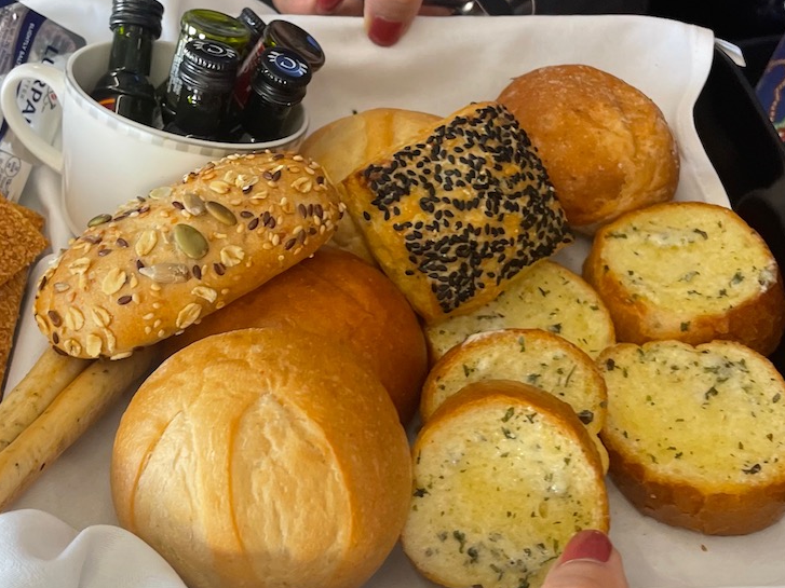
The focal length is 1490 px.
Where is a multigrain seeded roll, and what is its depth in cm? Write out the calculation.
Location: (185, 255)
Endpoints: (39, 326), (327, 180)
Size in the image = sqrt((327 - 39)**2 + (326 - 180)**2) = 323 px
Physical size ~ 10.2 cm
Depth = focal length * physical size / size in the image = 1490 * 10.2 / 323 = 47.1 cm
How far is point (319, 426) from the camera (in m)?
0.43
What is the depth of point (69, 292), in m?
0.47
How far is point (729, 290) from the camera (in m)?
0.53
